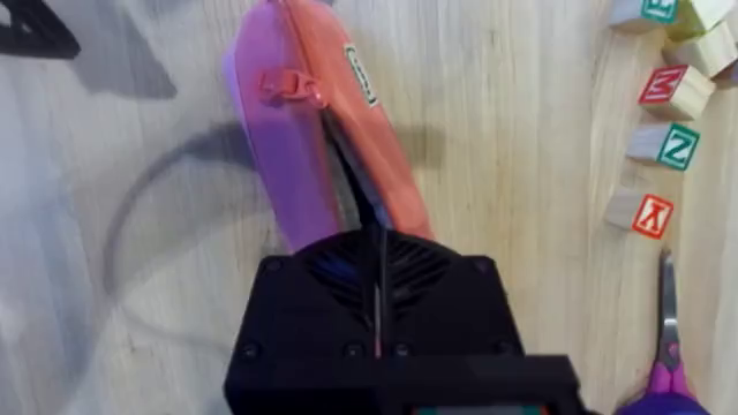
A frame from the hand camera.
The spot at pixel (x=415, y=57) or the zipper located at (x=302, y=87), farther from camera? The spot at pixel (x=415, y=57).
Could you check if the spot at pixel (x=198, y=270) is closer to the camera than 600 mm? Yes.
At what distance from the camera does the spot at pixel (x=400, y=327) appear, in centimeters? About 13.9 cm.
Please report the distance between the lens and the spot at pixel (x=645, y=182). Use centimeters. About 35.2 cm.
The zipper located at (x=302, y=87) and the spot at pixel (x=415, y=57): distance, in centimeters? About 13.1 cm.
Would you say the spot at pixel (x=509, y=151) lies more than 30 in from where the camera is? No.
